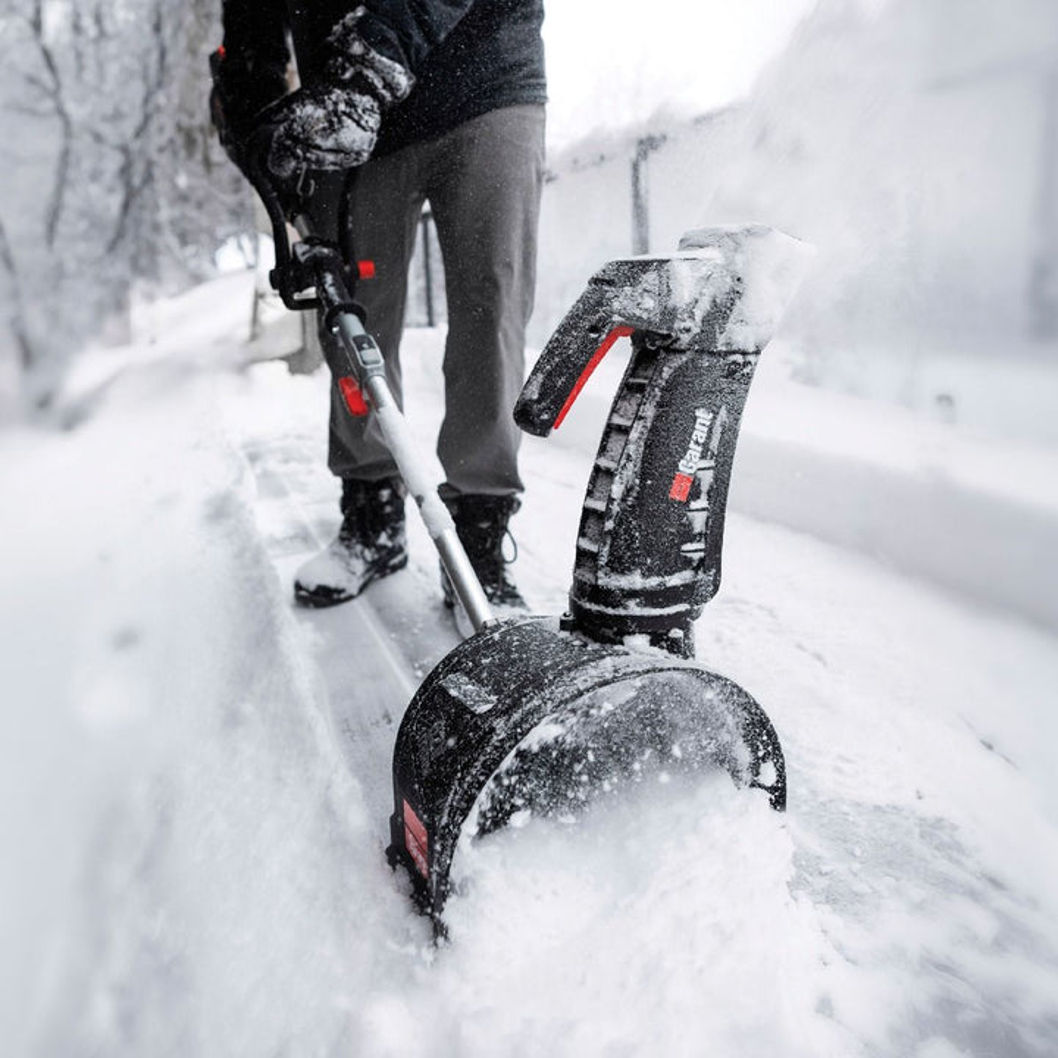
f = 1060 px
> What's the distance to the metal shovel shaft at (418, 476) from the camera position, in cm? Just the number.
142.0
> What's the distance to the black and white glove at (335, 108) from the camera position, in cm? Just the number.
140.2
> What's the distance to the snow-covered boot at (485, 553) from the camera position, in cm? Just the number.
181.8
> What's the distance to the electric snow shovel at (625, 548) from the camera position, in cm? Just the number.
114.7
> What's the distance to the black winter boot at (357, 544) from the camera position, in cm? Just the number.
196.2
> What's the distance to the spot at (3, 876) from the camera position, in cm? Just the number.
128.7
